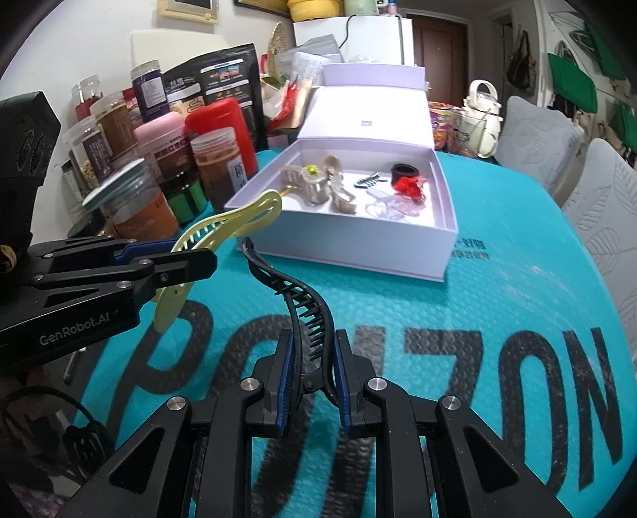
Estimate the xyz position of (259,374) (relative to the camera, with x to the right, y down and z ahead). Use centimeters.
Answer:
(-2.1, 4.0, 8.8)

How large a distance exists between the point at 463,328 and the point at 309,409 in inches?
5.40

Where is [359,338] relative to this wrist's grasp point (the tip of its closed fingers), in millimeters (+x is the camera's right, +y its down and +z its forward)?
(34, 15, 52)

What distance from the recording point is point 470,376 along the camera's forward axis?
0.144 m

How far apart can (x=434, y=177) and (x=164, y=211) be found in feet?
1.182

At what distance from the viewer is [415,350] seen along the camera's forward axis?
167mm

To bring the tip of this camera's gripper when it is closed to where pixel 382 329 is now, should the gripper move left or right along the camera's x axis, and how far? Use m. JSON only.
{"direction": "right", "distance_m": 0.054}

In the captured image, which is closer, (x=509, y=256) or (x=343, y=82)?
(x=509, y=256)

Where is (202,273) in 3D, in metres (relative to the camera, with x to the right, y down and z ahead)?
(-0.066, 0.001, 0.134)

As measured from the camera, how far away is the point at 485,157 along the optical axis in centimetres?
39.7

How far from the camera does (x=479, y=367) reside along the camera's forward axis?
14.6 centimetres

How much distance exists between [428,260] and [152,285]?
204 mm

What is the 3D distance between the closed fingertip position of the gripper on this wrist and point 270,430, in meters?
0.067

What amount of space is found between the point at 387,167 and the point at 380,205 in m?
0.106

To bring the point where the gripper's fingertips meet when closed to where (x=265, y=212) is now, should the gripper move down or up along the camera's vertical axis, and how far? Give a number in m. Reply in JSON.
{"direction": "up", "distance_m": 0.074}

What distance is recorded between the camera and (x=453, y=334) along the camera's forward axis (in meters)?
0.171

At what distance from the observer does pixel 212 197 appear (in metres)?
0.294

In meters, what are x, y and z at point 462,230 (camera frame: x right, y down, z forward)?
(0.181, -0.050, 0.255)

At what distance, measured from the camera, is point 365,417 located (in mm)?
66

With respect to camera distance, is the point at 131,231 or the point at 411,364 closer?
the point at 411,364

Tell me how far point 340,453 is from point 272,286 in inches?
4.51

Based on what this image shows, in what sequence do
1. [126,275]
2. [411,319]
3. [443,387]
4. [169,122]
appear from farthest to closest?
[169,122]
[411,319]
[443,387]
[126,275]

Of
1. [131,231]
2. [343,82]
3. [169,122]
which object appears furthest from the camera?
[343,82]

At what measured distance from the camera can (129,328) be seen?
78 millimetres

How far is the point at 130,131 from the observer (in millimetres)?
243

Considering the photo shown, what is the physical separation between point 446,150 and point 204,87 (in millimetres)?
541

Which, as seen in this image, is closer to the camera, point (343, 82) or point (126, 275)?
point (126, 275)
